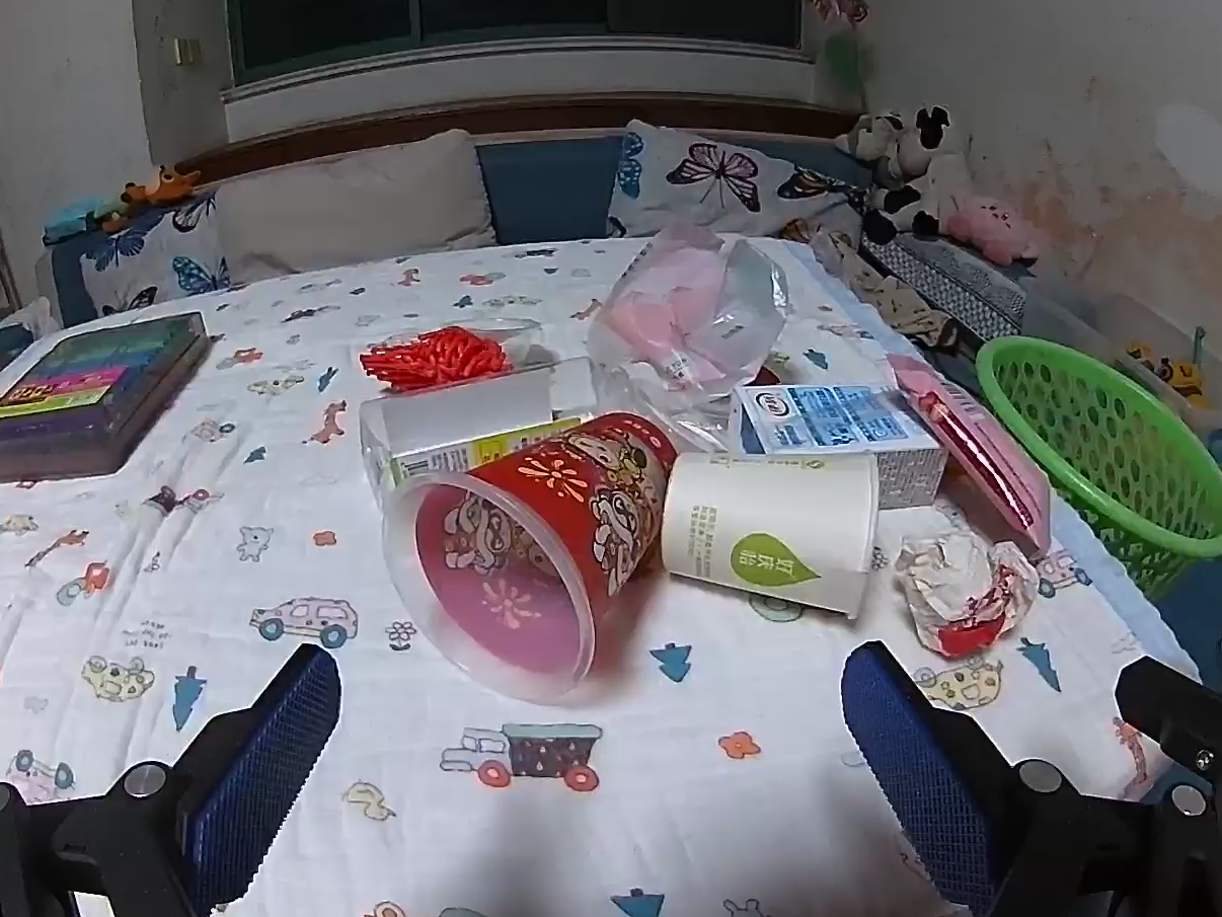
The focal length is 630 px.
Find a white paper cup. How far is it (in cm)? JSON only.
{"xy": [787, 527], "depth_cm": 22.5}
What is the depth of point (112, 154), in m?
1.150
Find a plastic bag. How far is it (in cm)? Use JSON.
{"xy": [691, 321], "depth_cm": 36.3}
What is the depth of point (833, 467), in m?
0.233
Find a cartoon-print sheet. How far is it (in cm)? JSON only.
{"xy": [691, 829], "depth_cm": 18.1}
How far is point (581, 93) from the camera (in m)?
1.776
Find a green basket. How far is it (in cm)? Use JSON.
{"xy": [1114, 449], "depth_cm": 43.9}
